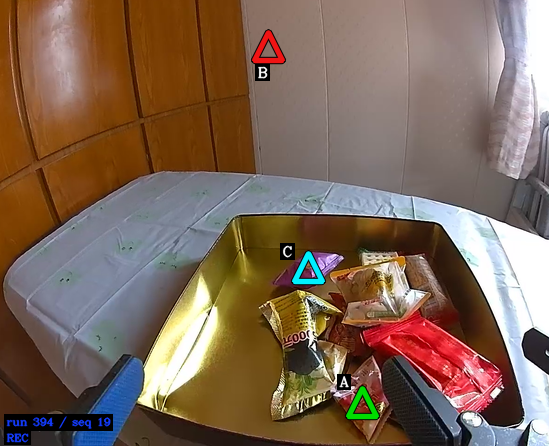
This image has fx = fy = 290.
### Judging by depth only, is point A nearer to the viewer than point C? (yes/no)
Yes.

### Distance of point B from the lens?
About 128.6 centimetres.

